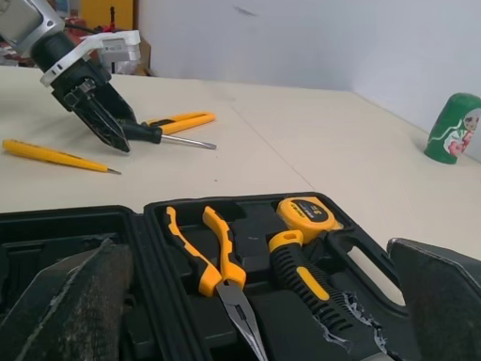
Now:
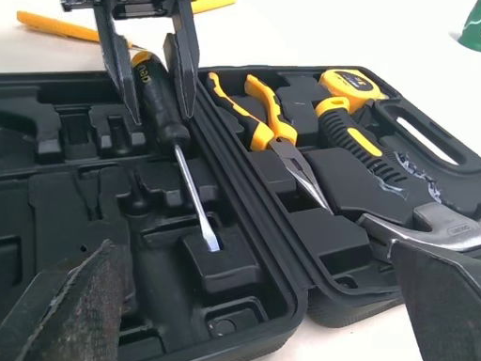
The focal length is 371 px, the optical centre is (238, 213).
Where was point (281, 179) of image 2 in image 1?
[221, 332]
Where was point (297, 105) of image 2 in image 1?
[250, 240]
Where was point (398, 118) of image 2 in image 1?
[352, 249]
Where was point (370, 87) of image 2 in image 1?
[325, 217]
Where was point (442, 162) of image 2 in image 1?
[391, 303]
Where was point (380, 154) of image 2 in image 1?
[327, 298]
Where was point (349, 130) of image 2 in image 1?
[298, 269]
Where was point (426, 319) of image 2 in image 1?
on the gripper
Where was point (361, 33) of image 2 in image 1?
[330, 148]
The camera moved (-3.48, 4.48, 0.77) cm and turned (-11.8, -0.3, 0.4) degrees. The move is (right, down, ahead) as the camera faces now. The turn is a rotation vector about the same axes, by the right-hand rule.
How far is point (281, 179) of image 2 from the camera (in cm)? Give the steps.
In image 1: (221, 332)
Lens distortion: small
Without the rotation = (221, 332) rotated by (11.8, 0.3, -0.4) degrees = (224, 252)
Disparity in y = 252 − 179 = 73 px
Pixels from centre = 252 − 213 = 39 px
Depth = (focal length × move down − pixels from centre × move ahead) ÷ disparity = (371 × 4.48 − 39 × 0.77) ÷ 73 = (1662.08 − 30.03) ÷ 73 = 1632.05 ÷ 73 = 22.4 cm
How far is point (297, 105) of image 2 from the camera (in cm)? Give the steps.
In image 1: (250, 240)
Lens distortion: small
Without the rotation = (250, 240) rotated by (11.8, 0.3, -0.4) degrees = (252, 163)
Disparity in y = 163 − 105 = 58 px
Pixels from centre = 163 − 213 = -50 px
Depth = (focal length × move down − pixels from centre × move ahead) ÷ disparity = (371 × 4.48 − (-50) × 0.77) ÷ 58 = (1662.08 − (-38.5)) ÷ 58 = 1700.58 ÷ 58 = 29.3 cm
